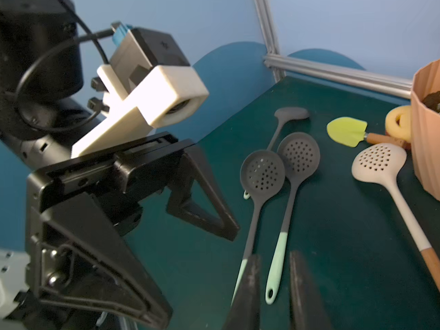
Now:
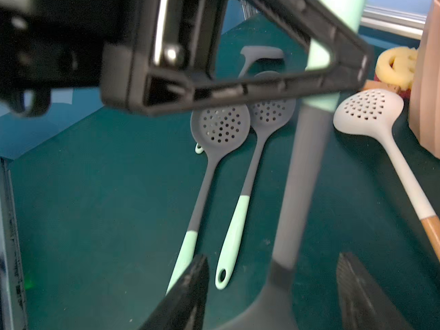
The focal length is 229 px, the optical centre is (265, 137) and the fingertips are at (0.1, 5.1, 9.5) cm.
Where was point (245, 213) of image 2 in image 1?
[285, 246]
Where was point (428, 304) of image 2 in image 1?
[430, 318]
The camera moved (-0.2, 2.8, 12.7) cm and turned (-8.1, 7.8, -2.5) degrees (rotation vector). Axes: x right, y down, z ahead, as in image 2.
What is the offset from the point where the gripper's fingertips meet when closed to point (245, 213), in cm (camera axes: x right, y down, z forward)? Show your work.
Match in image 1: (285, 246)
Lens distortion: small
With the camera's turn undone = (285, 246) rotated by (8.1, -7.8, 2.5) degrees = (250, 208)
Parallax in x = 250 - 245 = 5 px, too small to triangulate
Depth by eye ≈ 31.5 cm
Right of the camera ≈ -2.8 cm
Down from the camera ≈ 9.6 cm
Offset = (right, down, depth) - fingertips = (-2.8, 9.6, 31.5) - (0.1, 5.1, 9.5) = (-2.9, 4.5, 22.0) cm
Between the fingers? no
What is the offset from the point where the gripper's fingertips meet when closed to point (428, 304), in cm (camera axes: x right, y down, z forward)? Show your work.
Match in image 1: (430, 318)
Lens distortion: small
With the camera's turn undone = (430, 318) rotated by (8.1, -7.8, 2.5) degrees = (369, 265)
Parallax in x = 369 - 428 = -59 px
Pixels from centre = 369 - 265 = 104 px
Depth = (focal length × move right - pixels from centre × move ahead) / parallax = (229 × (-0.2) - 104 × 12.7) / (-59) = (-45.8 - 1320.8) / (-59) = -1366.6 / (-59) = 23.2 cm
Right of the camera ≈ 16.5 cm
Down from the camera ≈ 15.8 cm
Offset = (right, down, depth) - fingertips = (16.5, 15.8, 23.2) - (0.1, 5.1, 9.5) = (16.4, 10.7, 13.7) cm
Between the fingers? no
